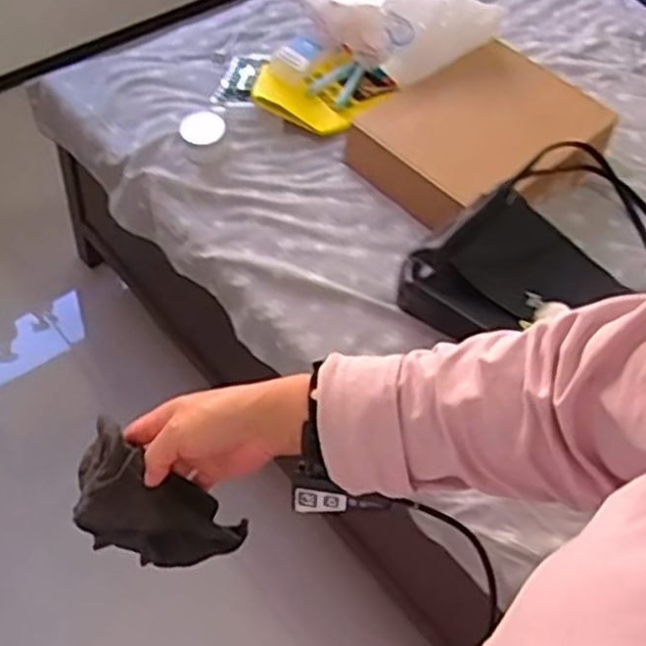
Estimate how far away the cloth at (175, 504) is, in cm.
54.4
